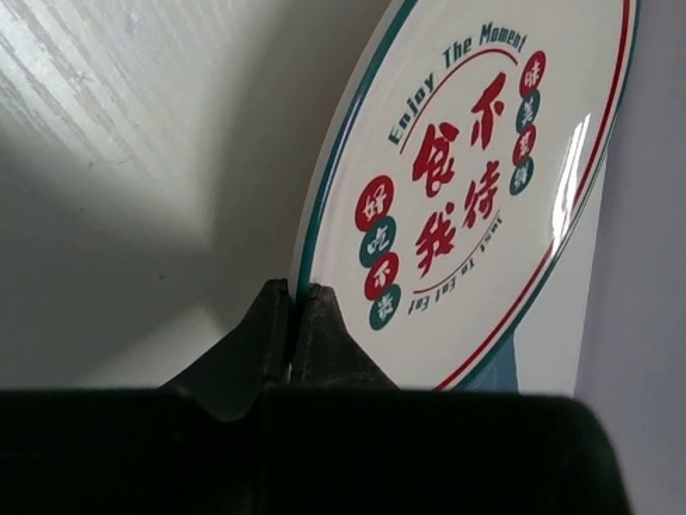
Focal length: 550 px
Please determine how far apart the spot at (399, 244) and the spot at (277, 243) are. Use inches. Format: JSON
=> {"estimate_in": 1.7}
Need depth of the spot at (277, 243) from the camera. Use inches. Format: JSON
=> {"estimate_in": 6.3}
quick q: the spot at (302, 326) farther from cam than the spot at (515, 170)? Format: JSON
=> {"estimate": false}
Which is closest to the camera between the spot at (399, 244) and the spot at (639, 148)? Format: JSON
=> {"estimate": "spot at (399, 244)"}
